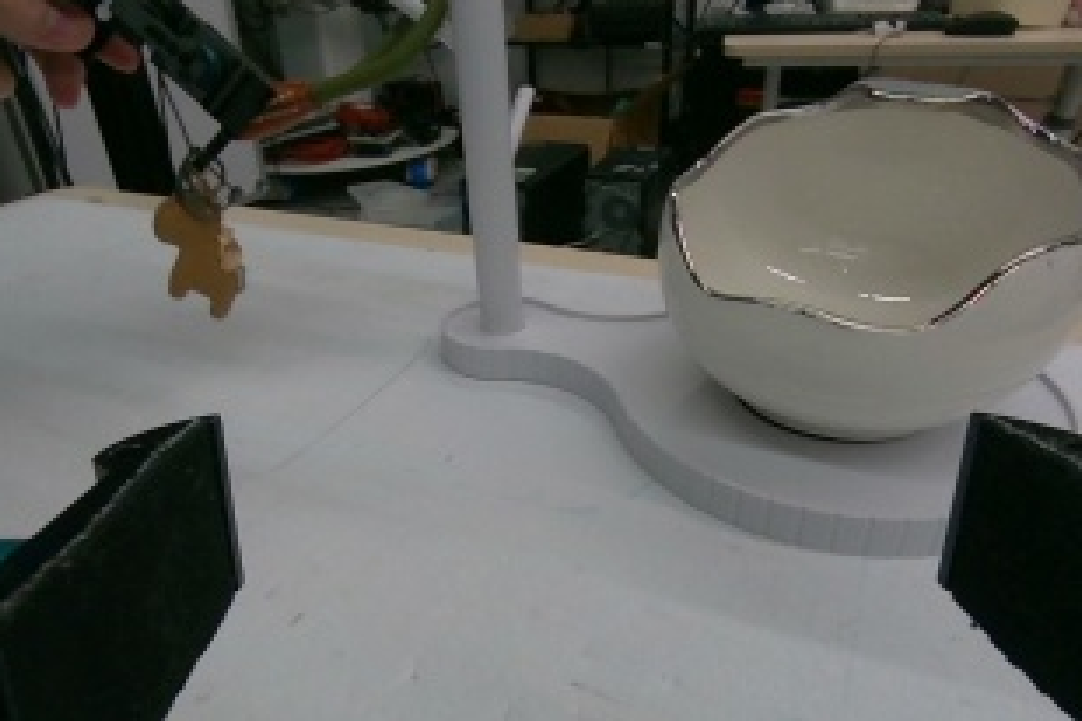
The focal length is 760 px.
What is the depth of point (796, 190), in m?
0.30
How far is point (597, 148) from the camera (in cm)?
241.5
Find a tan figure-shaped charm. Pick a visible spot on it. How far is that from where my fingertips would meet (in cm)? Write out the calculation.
Where the fingertips would meet: at (568, 459), depth ≈ 11.2 cm
Tan figure-shaped charm: at (190, 229), depth ≈ 30.8 cm
Ahead = object depth − fingertip depth = 30.8 − 11.2 = 19.6 cm
Right of the fingertips ≈ -13.8 cm
Down from the fingertips ≈ -8.2 cm
Straight-line distance = √(ahead² + right² + down²) = √(19.6² + (-13.8)² + (-8.2)²) = 25.3 cm
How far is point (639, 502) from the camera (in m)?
0.26
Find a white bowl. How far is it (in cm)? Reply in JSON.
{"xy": [880, 250], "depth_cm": 30.5}
